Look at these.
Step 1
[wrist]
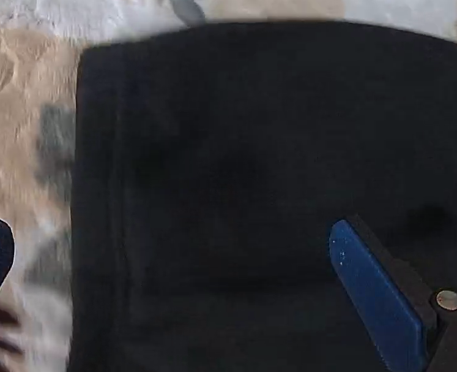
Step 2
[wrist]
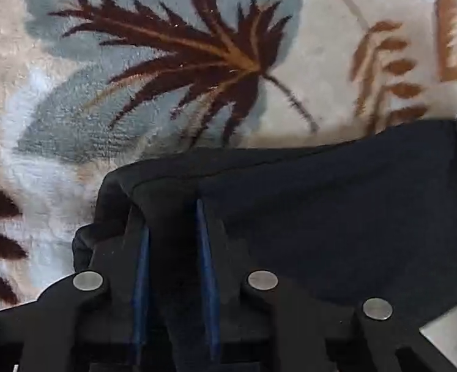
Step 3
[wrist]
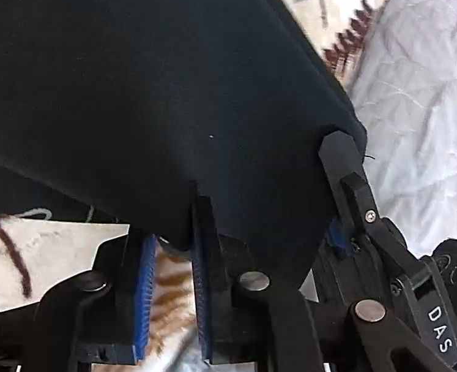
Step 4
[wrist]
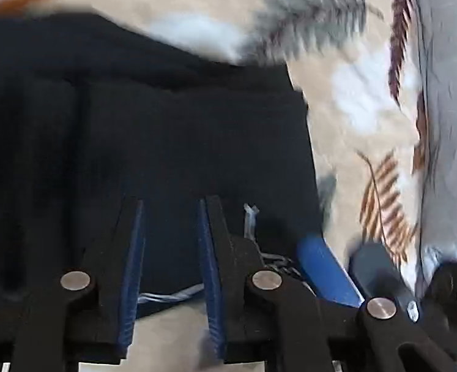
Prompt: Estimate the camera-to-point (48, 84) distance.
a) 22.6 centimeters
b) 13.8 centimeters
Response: b

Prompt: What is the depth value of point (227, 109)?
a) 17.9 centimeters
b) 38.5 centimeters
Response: a

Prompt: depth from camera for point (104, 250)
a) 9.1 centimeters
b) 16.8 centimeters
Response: a

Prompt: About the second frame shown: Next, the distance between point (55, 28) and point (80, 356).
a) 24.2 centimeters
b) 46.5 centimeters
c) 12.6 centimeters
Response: c

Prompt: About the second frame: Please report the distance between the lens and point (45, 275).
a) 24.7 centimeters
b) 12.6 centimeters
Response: b

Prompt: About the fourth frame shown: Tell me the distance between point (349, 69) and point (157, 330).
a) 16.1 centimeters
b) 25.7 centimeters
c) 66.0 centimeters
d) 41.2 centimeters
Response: b

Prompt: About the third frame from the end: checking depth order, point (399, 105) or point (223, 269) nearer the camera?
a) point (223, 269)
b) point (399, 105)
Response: a

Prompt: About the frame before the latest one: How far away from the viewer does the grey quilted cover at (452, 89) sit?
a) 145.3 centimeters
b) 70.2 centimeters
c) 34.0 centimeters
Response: c

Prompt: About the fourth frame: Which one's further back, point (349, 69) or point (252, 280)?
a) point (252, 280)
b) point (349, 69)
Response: b

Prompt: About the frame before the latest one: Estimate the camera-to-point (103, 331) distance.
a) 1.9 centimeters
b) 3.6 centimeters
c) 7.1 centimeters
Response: c

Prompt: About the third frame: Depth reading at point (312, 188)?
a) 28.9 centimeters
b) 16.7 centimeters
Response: b

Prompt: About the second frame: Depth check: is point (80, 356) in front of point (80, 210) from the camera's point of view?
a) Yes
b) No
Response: a

